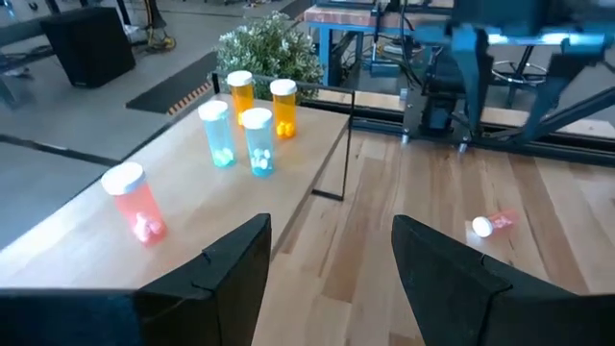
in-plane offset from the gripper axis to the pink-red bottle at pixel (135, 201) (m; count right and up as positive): [-0.134, -0.036]
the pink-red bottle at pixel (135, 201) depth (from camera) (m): 0.218
